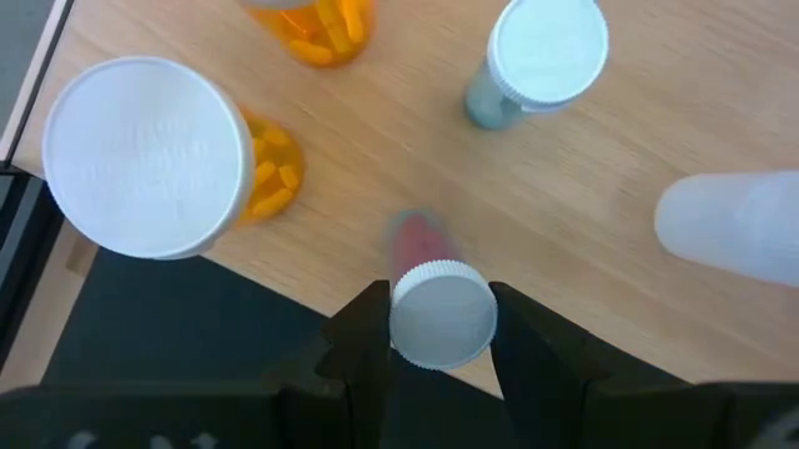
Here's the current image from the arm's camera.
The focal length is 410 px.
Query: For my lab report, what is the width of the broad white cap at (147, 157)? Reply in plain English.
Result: Looks like 4.4 cm.
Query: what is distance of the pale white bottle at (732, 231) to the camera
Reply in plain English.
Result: About 11.7 cm.
